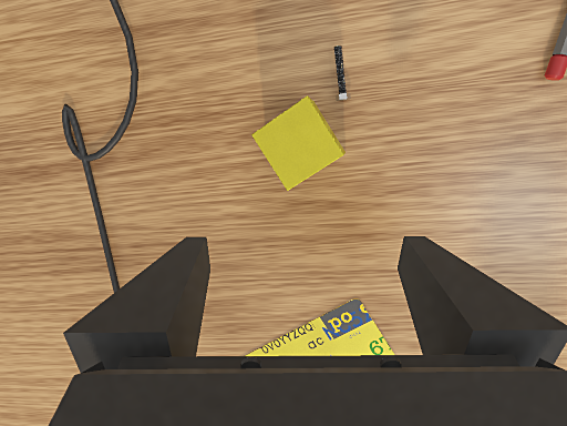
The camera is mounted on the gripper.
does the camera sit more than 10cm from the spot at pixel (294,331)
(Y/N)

Y

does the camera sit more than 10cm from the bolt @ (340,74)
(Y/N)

Y

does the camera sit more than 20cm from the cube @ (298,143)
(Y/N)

N

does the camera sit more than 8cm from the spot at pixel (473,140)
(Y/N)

Y

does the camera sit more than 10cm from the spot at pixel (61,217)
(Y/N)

Y

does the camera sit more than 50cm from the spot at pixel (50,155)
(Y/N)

N

